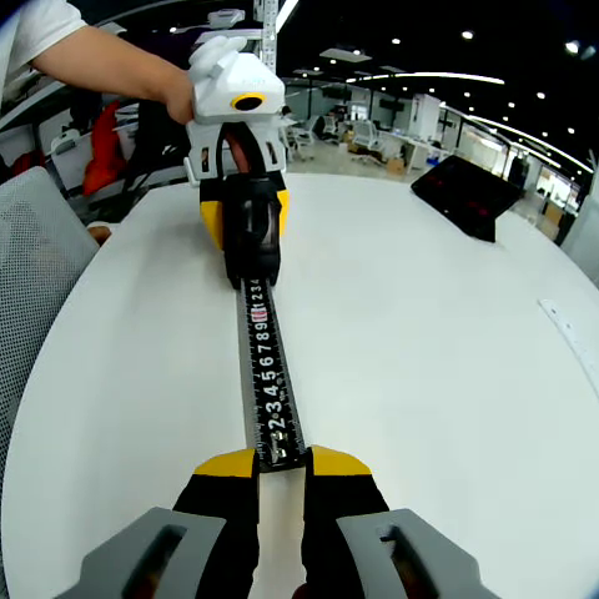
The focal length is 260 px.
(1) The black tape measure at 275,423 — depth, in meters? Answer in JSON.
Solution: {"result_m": 0.124}
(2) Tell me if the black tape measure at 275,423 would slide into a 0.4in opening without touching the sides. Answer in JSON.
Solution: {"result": false}
